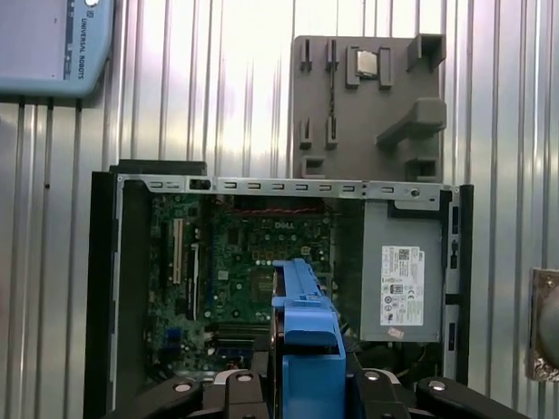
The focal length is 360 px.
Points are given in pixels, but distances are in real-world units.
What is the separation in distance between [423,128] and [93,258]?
35.7 centimetres

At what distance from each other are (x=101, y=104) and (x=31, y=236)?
211mm

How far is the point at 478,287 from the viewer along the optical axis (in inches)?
20.16

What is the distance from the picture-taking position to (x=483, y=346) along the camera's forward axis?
509 millimetres

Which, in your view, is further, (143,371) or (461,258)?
(143,371)

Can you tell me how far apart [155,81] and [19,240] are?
0.973 feet

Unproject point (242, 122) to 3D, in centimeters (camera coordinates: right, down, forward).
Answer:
(-5.2, -12.3, 51.3)

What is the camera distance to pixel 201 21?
518 mm

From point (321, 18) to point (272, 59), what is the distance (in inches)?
3.69

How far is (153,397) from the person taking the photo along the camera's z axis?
0.330ft

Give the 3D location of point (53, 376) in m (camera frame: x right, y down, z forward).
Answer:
(-0.317, 0.235, 0.493)

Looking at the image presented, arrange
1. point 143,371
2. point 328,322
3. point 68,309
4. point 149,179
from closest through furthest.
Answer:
point 328,322 → point 149,179 → point 143,371 → point 68,309

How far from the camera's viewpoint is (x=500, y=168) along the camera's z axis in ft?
1.71

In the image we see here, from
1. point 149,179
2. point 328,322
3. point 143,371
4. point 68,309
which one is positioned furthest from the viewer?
point 68,309

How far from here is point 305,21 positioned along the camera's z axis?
52.2cm

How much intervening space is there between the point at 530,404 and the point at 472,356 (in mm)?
110

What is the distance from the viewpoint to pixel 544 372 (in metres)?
0.51

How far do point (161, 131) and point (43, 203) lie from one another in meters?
0.20

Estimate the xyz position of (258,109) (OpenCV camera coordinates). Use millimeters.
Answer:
(-30, -143, 514)

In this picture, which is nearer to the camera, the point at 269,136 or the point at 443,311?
the point at 443,311

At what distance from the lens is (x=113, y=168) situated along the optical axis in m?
0.35

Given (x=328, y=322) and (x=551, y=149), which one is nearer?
(x=328, y=322)

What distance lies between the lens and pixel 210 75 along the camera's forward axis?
20.26 inches
